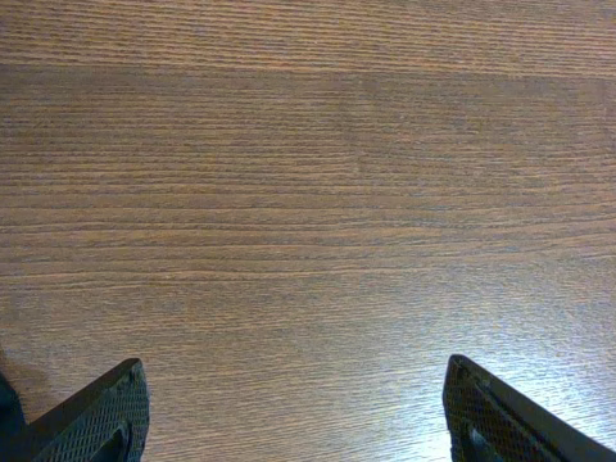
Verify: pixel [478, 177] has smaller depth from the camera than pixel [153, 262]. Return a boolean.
false
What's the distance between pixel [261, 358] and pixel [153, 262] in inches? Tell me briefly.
About 2.8 inches apart.
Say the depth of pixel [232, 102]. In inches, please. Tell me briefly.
It's roughly 8.1 inches from the lens.
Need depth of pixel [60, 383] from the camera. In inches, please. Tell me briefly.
7.4 inches from the camera.
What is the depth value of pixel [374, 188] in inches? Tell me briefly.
Estimated at 8.7 inches.
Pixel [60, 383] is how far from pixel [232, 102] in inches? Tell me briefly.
It's about 6.1 inches.
